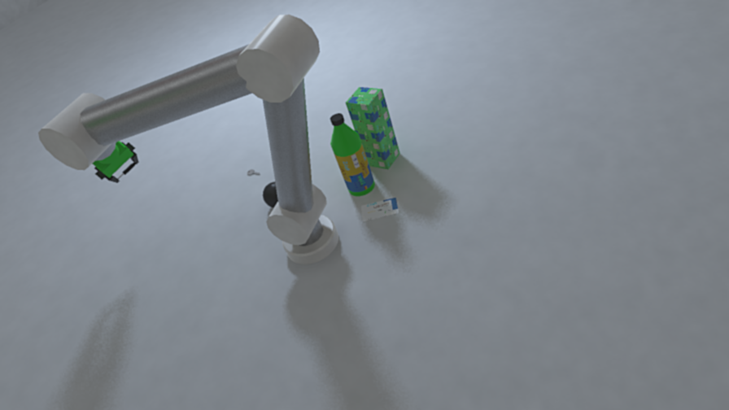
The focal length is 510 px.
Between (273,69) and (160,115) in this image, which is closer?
(273,69)

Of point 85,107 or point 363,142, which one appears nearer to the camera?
point 85,107

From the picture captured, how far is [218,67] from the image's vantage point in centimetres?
80.0

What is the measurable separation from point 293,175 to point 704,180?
2.655 ft

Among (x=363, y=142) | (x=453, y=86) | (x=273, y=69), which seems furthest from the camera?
(x=453, y=86)

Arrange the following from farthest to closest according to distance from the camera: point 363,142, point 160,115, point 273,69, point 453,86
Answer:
point 453,86, point 363,142, point 160,115, point 273,69

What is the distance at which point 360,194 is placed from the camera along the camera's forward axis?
4.076ft

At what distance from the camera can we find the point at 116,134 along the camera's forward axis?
0.88m

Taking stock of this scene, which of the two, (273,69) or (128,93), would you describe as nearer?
(273,69)

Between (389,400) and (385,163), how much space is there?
1.973 ft

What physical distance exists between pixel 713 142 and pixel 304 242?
885 mm

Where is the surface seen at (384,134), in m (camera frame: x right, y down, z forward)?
(0.048, -0.171, 1.239)

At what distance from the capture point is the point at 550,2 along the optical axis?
1.68 m

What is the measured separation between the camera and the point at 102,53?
2477 millimetres

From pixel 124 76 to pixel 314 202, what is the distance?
1551mm

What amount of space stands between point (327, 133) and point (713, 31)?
106.3cm

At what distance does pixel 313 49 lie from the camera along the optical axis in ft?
2.66

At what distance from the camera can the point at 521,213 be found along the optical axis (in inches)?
42.28

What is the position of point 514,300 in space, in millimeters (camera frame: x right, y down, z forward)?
(274, 174, 932)

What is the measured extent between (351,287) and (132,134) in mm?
504

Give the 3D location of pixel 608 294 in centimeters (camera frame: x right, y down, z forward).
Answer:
(42.5, 15.7, 89.2)

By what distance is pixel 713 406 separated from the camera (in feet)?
2.39

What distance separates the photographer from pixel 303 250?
1.11m
